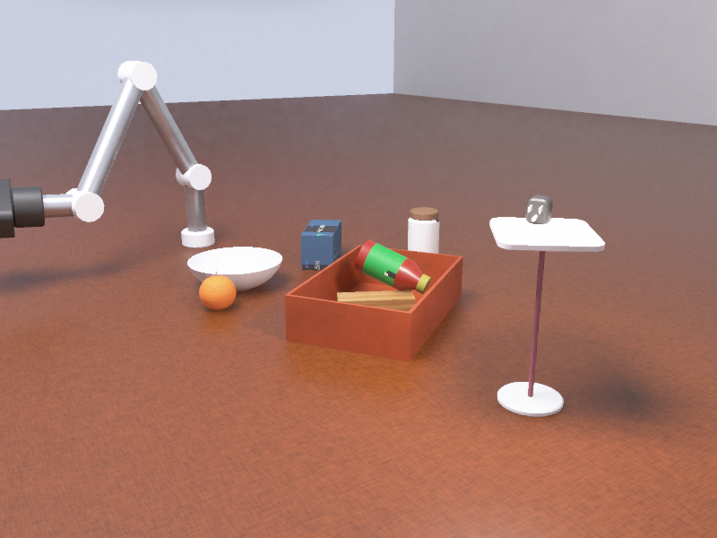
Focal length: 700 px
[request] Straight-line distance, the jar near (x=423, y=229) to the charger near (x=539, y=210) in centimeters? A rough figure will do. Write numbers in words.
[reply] Fifty-five centimetres
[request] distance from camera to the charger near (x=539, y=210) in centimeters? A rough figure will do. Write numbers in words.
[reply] Eighty-three centimetres
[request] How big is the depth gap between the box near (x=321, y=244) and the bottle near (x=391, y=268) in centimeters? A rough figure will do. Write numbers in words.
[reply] Twenty-eight centimetres
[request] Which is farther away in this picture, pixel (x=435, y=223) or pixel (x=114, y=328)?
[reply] Pixel (x=435, y=223)
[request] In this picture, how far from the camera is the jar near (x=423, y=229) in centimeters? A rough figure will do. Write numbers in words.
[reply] One hundred thirty-seven centimetres
